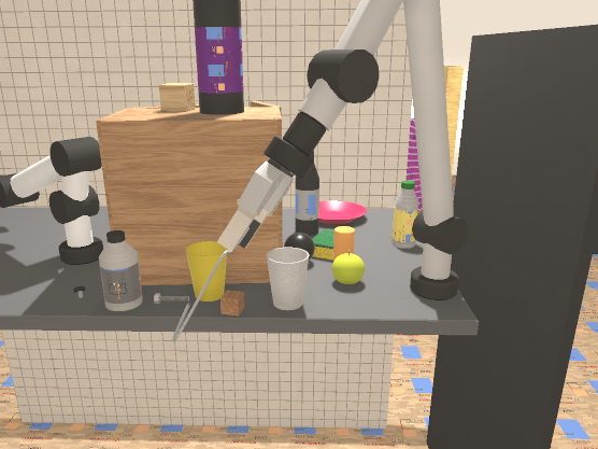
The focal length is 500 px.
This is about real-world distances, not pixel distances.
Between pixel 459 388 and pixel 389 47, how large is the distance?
0.96 m

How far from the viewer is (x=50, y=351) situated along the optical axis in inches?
67.87

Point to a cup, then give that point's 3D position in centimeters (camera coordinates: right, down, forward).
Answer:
[204,268], at (-16.7, 7.8, 88.8)

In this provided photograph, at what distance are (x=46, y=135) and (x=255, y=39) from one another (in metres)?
0.68

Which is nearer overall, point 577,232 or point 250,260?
point 577,232

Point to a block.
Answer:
(232, 303)

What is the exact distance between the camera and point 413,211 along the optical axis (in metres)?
1.15

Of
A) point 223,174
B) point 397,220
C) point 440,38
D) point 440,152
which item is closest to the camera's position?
point 440,38

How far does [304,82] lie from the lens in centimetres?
143.2

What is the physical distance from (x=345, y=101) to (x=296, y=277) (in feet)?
1.06

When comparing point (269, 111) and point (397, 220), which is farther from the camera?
point (397, 220)

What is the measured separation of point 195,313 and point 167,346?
3.016ft

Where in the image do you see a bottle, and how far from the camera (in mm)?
(404, 215), 1151 mm

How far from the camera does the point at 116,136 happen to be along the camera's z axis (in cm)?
88.6

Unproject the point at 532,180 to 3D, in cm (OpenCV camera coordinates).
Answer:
(44.6, -8.4, 97.5)

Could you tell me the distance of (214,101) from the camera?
954 millimetres

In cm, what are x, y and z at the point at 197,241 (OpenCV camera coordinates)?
(-19.4, 3.3, 95.9)

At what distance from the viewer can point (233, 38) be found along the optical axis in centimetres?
93.1

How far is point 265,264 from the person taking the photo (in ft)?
3.22

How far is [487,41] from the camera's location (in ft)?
4.00
